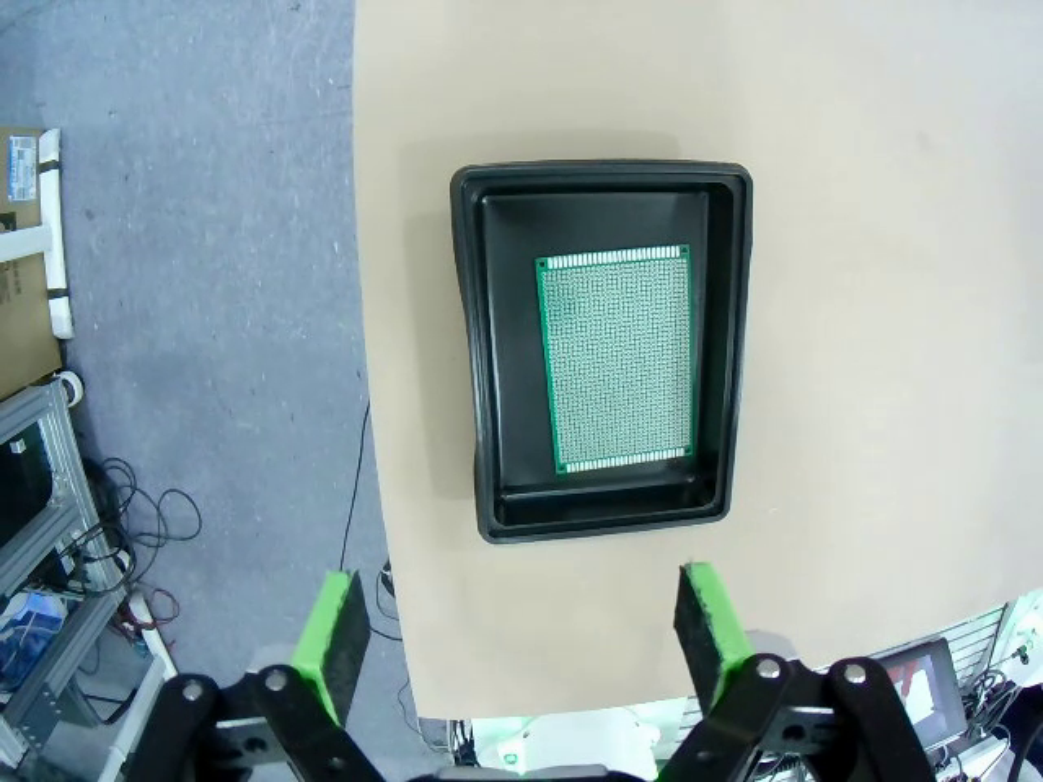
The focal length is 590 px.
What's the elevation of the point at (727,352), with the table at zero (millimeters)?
30mm
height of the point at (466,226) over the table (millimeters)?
33mm
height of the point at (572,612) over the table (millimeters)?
0mm
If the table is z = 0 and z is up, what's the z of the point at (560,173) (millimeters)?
33mm
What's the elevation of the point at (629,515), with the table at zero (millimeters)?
27mm
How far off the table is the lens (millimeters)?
291mm
